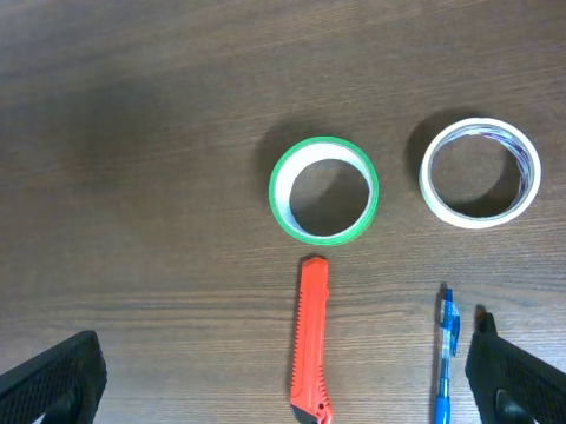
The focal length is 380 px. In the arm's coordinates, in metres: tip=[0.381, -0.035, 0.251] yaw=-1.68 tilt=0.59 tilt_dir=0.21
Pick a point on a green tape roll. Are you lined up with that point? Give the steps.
Green tape roll: pixel (317, 148)
Going straight down, the gripper lands at: (348, 285)
Error right in the picture ≈ -0.022 m
Error up in the picture ≈ 0.117 m
Picture right, in the arm's axes = (cos(yaw), sin(yaw)) = (cos(-1.68), sin(-1.68)) = (-0.109, -0.994)
Picture up, in the arm's axes = (-sin(yaw), cos(yaw)) = (0.994, -0.109)
Move = error right * picture right + error up * picture up = -0.022 * (-0.109, -0.994) + 0.117 * (0.994, -0.109) = (0.119, 0.009) m
Goal = tip + move = (0.381, -0.035) + (0.119, 0.009) = (0.500, -0.026) m
Distance to move = sqrt(0.119^2 + 0.009^2) = 0.119 m
Lined up (within 0.02 m)? 0.119 >= 0.02, so no
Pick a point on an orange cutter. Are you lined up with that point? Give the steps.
Orange cutter: pixel (309, 398)
Going straight down, the gripper lands at: (348, 285)
Error right in the picture ≈ -0.034 m
Error up in the picture ≈ -0.097 m
Picture right, in the arm's axes = (cos(yaw), sin(yaw)) = (cos(-1.68), sin(-1.68)) = (-0.109, -0.994)
Picture up, in the arm's axes = (-sin(yaw), cos(yaw)) = (0.994, -0.109)
Move = error right * picture right + error up * picture up = -0.034 * (-0.109, -0.994) + (-0.097) * (0.994, -0.109) = (-0.093, 0.044) m
Goal = tip + move = (0.381, -0.035) + (-0.093, 0.044) = (0.288, 0.009) m
Distance to move = sqrt((-0.093)^2 + 0.044^2) = 0.103 m
Lined up (within 0.02 m)? 0.103 >= 0.02, so no
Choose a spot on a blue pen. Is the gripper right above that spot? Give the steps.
Blue pen: pixel (451, 317)
Going straight down, the gripper lands at: (348, 285)
Error right in the picture ≈ 0.086 m
Error up in the picture ≈ -0.025 m
Picture right, in the arm's axes = (cos(yaw), sin(yaw)) = (cos(-1.68), sin(-1.68)) = (-0.109, -0.994)
Picture up, in the arm's axes = (-sin(yaw), cos(yaw)) = (0.994, -0.109)
Move = error right * picture right + error up * picture up = 0.086 * (-0.109, -0.994) + (-0.025) * (0.994, -0.109) = (-0.034, -0.083) m
Goal = tip + move = (0.381, -0.035) + (-0.034, -0.083) = (0.347, -0.118) m
Distance to move = sqrt((-0.034)^2 + (-0.083)^2) = 0.090 m
Lined up (within 0.02 m)? 0.090 >= 0.02, so no
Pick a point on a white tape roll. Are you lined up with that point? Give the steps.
White tape roll: pixel (493, 128)
Going straight down, the gripper lands at: (348, 285)
Error right in the picture ≈ 0.123 m
Error up in the picture ≈ 0.132 m
Picture right, in the arm's axes = (cos(yaw), sin(yaw)) = (cos(-1.68), sin(-1.68)) = (-0.109, -0.994)
Picture up, in the arm's axes = (-sin(yaw), cos(yaw)) = (0.994, -0.109)
Move = error right * picture right + error up * picture up = 0.123 * (-0.109, -0.994) + 0.132 * (0.994, -0.109) = (0.118, -0.137) m
Goal = tip + move = (0.381, -0.035) + (0.118, -0.137) = (0.499, -0.172) m
Distance to move = sqrt(0.118^2 + (-0.137)^2) = 0.181 m
Lined up (within 0.02 m)? 0.181 >= 0.02, so no
